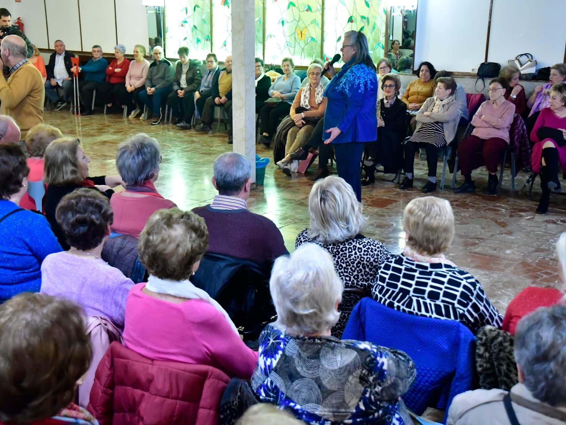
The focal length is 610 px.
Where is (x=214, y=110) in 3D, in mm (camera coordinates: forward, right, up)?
(9879, -1107, 1655)

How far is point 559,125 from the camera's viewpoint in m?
5.47

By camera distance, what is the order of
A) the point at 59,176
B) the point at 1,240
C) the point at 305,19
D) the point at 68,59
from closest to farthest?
1. the point at 1,240
2. the point at 59,176
3. the point at 305,19
4. the point at 68,59

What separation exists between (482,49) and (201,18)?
204 inches

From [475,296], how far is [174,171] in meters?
5.16

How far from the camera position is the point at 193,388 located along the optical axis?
1623 millimetres

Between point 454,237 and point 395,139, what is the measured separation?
6.68 ft

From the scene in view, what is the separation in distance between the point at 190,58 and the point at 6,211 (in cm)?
897

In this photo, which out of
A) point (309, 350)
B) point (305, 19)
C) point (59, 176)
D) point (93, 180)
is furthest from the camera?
point (305, 19)

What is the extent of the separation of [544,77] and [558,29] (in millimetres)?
586

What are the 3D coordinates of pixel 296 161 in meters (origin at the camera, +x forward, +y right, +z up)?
(6.85, 0.15, 0.57)

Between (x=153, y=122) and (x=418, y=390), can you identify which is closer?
(x=418, y=390)

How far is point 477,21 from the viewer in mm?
7680

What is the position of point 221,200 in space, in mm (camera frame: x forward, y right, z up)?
(2776, -282, 53)

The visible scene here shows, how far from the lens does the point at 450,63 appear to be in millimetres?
7989

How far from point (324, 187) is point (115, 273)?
90 cm

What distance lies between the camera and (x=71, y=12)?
12.4 meters

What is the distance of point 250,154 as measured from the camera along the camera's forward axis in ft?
19.3

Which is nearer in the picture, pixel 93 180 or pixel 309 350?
pixel 309 350

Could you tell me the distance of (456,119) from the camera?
6.21 m

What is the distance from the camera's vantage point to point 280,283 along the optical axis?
1.61 m

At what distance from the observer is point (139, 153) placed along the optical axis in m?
2.95

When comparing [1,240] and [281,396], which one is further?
[1,240]
